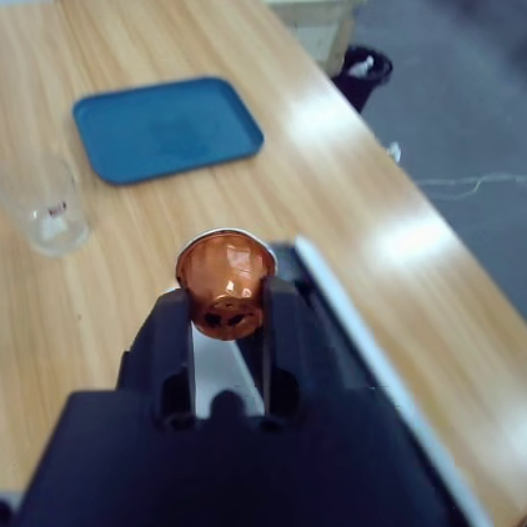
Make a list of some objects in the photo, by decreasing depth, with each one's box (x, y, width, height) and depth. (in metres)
- black trash bin: [332, 45, 61, 67]; 1.523 m
- blue tray: [72, 77, 192, 108]; 0.502 m

